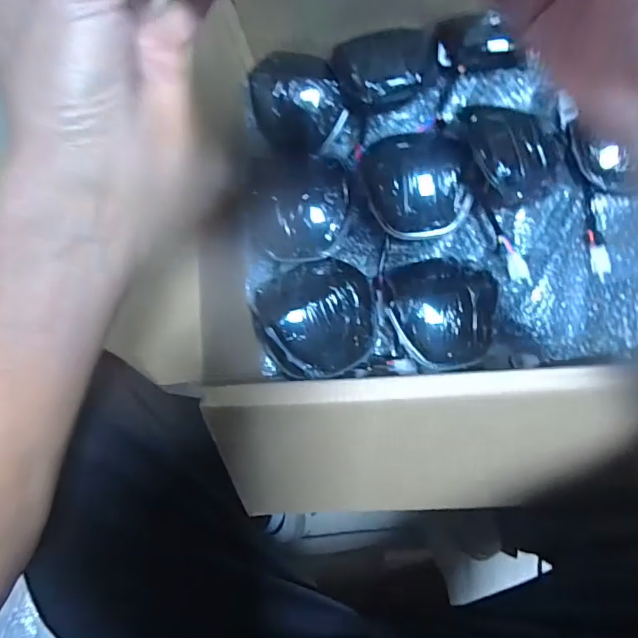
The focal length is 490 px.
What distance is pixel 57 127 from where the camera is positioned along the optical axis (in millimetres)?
171

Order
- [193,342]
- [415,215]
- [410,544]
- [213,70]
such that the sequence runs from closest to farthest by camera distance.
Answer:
[193,342]
[213,70]
[415,215]
[410,544]

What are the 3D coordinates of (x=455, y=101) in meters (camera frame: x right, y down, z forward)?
(0.163, -0.259, 0.581)

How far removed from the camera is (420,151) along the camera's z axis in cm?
53.3

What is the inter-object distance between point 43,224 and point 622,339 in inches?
21.59

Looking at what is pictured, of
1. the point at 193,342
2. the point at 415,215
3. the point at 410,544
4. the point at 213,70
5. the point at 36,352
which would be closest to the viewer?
the point at 36,352

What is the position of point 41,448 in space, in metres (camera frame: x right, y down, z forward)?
(-0.129, 0.060, 0.227)

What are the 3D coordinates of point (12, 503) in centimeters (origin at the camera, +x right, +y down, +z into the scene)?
(-14.1, 8.5, 22.4)

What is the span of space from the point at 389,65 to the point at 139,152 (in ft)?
1.440

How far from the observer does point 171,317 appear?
1.306 feet

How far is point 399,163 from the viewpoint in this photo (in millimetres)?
529

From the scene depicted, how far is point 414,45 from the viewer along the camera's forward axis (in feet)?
1.822

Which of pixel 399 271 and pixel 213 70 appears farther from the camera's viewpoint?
pixel 399 271

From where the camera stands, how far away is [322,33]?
0.599 m

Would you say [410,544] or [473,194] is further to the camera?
[410,544]

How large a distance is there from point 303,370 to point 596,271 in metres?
0.345

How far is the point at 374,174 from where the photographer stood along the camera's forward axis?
0.536 metres

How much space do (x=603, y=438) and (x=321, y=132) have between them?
1.466ft

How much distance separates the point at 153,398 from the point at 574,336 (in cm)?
44.2

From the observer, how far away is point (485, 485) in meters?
0.491

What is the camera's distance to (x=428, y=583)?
1.800 feet

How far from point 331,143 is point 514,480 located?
17.04 inches

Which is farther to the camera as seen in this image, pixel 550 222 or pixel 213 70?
pixel 550 222
